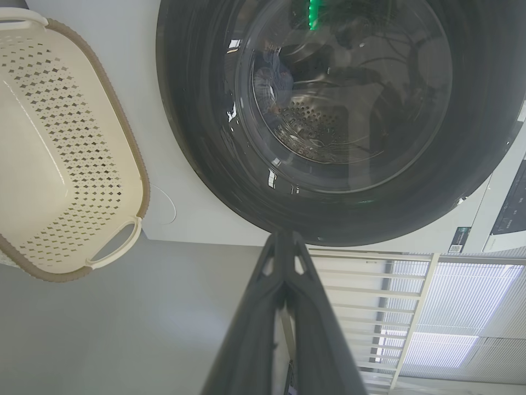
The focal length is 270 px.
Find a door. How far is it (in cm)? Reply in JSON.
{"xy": [204, 143], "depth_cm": 39.0}
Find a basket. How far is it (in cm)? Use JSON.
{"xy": [24, 165], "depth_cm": 38.4}
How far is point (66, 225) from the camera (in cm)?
41.7
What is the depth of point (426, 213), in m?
0.398
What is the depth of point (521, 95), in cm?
29.3
